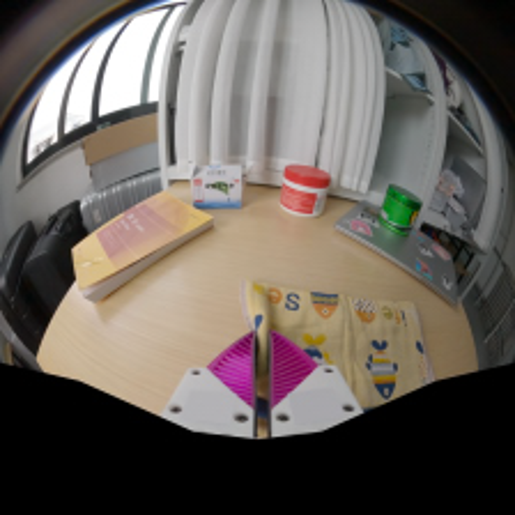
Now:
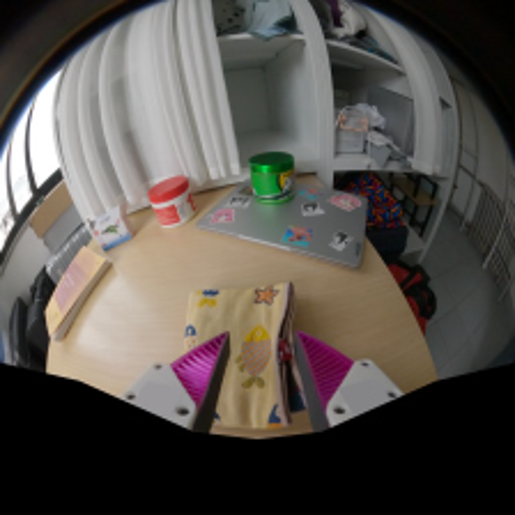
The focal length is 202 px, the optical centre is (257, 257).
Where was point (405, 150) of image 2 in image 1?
[471, 222]
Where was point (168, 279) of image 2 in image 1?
[315, 271]
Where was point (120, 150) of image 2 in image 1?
[262, 109]
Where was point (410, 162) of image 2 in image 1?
[472, 233]
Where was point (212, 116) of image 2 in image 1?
[367, 130]
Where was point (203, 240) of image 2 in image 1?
[342, 243]
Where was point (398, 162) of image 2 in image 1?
[464, 230]
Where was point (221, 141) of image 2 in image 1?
[365, 156]
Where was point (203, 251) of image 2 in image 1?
[346, 254]
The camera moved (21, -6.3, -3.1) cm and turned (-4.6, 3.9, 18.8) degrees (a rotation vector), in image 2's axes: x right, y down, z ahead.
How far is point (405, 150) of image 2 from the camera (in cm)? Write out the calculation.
In image 1: (471, 222)
Lens distortion: too large to triangulate
Depth ≈ 43.8 cm
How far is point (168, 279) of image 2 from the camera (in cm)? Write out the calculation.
In image 1: (315, 271)
Lens distortion: too large to triangulate
Depth ≈ 31.2 cm
